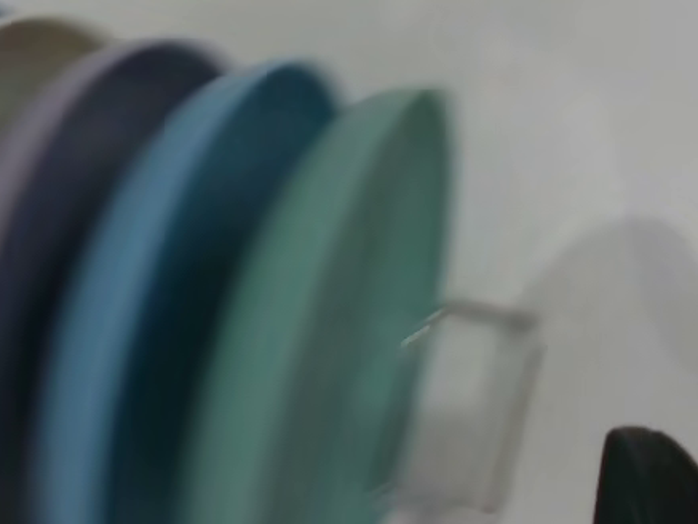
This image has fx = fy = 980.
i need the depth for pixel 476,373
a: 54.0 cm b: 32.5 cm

b

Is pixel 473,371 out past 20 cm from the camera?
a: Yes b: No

a

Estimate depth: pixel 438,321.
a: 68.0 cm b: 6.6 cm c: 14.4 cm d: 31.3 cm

d

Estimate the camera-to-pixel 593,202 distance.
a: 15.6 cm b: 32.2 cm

b

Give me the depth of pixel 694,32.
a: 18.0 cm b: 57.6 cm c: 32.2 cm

c

